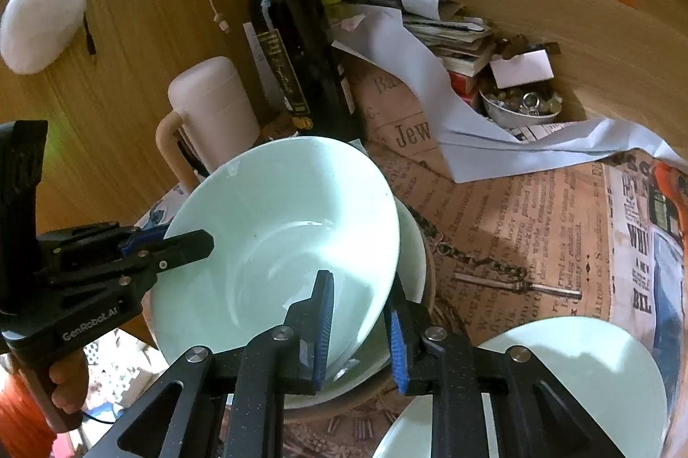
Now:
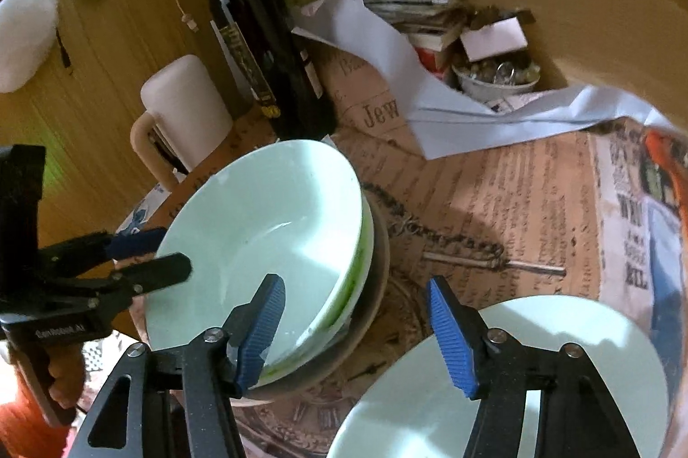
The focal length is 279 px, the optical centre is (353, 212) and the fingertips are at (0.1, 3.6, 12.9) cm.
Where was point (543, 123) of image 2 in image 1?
[563, 153]
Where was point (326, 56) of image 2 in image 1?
[360, 72]
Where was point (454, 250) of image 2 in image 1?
[483, 272]
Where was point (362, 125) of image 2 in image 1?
[394, 144]
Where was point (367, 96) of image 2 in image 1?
[400, 116]
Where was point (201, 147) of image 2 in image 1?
[226, 151]
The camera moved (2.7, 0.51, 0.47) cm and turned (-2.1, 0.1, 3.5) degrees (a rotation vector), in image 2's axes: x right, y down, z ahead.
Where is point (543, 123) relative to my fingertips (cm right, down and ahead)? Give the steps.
Same point in image 1: (563, 153)
Lens distortion: too large to triangulate
Estimated depth ≈ 23.4 cm
Right of the camera ≈ 20.2 cm
Down from the camera ≈ -9.4 cm
Offset = (right, down, depth) − fingertips = (20.2, -9.4, 23.4) − (0.1, 3.6, 12.9) = (20.1, -13.0, 10.5) cm
Between the fingers? no
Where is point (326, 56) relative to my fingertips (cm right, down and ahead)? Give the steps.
Same point in image 1: (360, 72)
Lens distortion: too large to triangulate
Estimated depth ≈ 26.2 cm
Right of the camera ≈ -2.9 cm
Down from the camera ≈ -16.6 cm
Offset = (right, down, depth) − fingertips = (-2.9, -16.6, 26.2) − (0.1, 3.6, 12.9) = (-3.0, -20.2, 13.3) cm
Between the fingers? no
